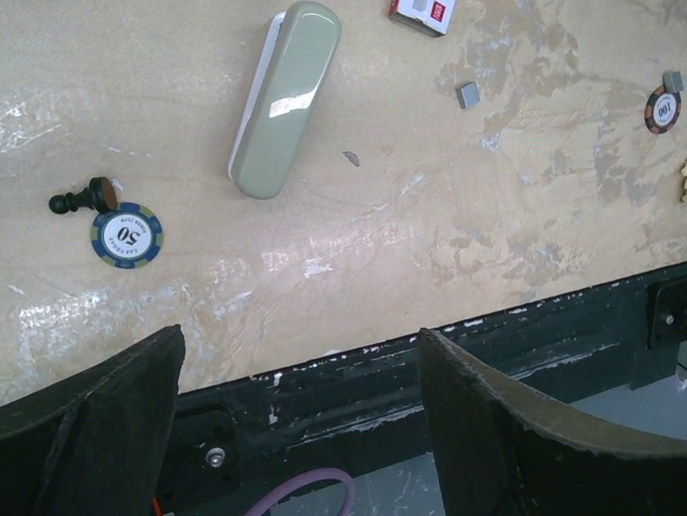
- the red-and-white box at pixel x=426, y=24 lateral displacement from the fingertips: 7.3 cm to the right
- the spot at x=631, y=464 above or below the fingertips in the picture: below
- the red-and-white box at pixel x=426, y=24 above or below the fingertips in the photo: above
